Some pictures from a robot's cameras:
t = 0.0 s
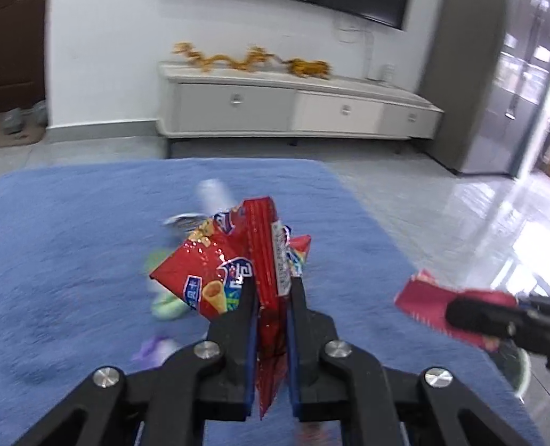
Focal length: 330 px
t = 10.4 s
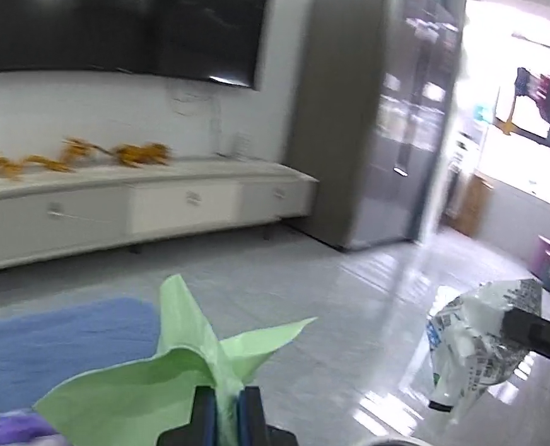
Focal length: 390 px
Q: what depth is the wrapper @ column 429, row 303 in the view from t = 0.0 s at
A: I'd say 0.5 ft.
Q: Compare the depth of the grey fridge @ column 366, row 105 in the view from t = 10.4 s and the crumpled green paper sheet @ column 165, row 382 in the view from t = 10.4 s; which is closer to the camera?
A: The crumpled green paper sheet is closer to the camera.
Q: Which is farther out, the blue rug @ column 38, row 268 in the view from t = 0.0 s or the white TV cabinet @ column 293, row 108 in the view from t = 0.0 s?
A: I think the white TV cabinet.
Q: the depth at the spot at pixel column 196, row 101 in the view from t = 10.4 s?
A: It's 6.1 ft away.
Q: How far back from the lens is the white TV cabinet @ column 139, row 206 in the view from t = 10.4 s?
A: 4.9 ft, roughly.
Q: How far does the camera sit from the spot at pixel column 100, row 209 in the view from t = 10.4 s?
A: I'd say 4.5 ft.
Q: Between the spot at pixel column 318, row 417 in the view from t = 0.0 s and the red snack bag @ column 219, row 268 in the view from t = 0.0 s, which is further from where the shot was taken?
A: That would be the red snack bag @ column 219, row 268 in the view from t = 0.0 s.
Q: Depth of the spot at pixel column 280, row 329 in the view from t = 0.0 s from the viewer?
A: Roughly 0.3 ft from the viewpoint.
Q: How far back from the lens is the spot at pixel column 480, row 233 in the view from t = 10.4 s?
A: Approximately 12.2 ft.
